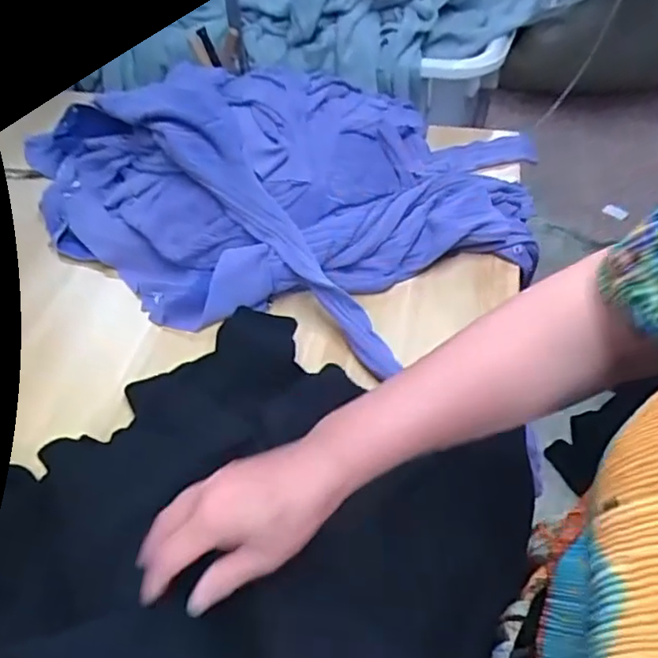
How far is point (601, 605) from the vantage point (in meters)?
0.20

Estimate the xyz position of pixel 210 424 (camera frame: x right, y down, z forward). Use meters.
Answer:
(-0.107, 0.086, 0.545)

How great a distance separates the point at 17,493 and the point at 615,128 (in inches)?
95.44

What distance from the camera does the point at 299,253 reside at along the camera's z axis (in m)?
0.74

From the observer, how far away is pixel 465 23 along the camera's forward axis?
110.7 cm

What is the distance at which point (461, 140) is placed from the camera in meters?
1.03

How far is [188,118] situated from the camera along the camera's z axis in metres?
0.84

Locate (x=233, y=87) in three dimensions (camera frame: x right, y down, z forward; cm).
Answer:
(-14.2, -36.1, 90.1)

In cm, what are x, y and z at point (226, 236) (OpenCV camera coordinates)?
(-13.4, -12.1, 78.9)

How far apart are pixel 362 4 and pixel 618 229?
1.31 meters

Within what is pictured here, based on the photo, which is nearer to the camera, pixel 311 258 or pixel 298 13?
pixel 311 258

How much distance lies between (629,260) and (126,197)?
0.72 m

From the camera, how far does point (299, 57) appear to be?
1086 mm

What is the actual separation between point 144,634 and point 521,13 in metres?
1.17

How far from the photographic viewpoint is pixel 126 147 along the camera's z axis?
92.3cm

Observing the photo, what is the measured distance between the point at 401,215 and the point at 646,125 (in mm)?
2072

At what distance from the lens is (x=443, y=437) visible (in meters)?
0.36

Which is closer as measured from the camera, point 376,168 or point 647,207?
point 376,168

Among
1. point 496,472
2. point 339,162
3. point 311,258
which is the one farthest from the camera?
point 339,162

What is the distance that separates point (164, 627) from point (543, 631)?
0.24m

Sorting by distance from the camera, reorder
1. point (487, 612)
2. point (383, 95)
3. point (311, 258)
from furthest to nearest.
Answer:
1. point (383, 95)
2. point (311, 258)
3. point (487, 612)

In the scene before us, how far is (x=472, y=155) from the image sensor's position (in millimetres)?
989

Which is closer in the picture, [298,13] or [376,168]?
[376,168]
